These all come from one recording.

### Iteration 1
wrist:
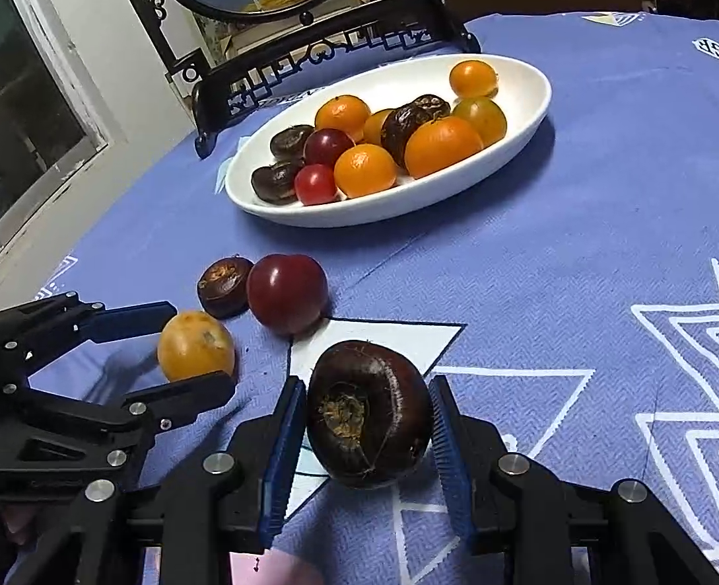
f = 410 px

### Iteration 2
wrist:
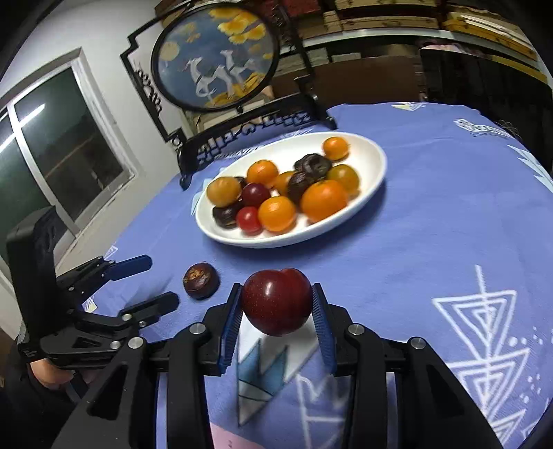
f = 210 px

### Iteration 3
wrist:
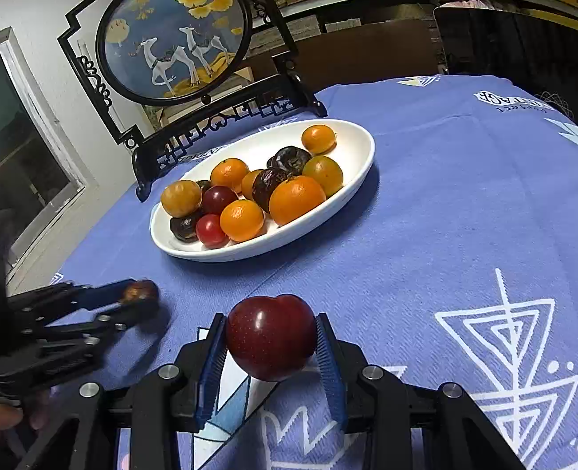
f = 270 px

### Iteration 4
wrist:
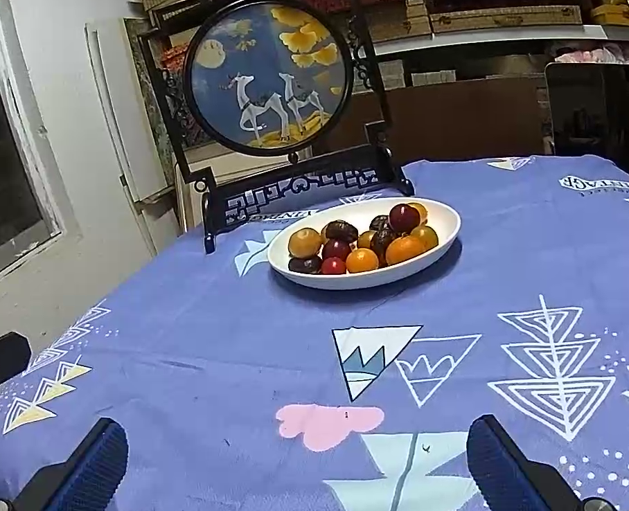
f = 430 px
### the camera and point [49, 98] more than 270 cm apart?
Nope

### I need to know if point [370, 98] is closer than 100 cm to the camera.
Nope

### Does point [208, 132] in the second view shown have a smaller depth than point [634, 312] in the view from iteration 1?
Nope

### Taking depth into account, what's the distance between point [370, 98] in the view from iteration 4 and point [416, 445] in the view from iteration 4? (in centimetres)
138.5

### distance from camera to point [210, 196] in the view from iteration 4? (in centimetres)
77.4

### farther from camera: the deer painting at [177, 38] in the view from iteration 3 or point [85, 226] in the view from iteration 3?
point [85, 226] in the view from iteration 3

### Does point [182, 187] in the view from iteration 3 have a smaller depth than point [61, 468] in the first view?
Nope

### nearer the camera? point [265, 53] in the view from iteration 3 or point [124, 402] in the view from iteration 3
point [124, 402] in the view from iteration 3

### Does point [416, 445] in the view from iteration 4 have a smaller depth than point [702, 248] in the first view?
Nope

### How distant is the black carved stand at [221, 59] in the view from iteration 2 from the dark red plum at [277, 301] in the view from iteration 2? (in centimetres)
51.8

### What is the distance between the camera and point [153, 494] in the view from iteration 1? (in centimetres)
7.0

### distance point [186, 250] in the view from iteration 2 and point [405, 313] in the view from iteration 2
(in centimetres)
26.9

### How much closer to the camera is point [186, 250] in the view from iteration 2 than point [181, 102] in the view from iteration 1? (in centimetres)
106.4

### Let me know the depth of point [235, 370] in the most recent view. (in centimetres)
40.1

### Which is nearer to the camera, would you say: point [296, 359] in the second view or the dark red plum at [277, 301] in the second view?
dark red plum at [277, 301] in the second view

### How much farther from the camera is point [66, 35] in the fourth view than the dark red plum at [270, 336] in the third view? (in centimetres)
122.4

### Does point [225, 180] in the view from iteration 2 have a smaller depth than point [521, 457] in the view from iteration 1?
Nope

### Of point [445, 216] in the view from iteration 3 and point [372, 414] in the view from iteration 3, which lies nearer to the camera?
point [372, 414] in the view from iteration 3

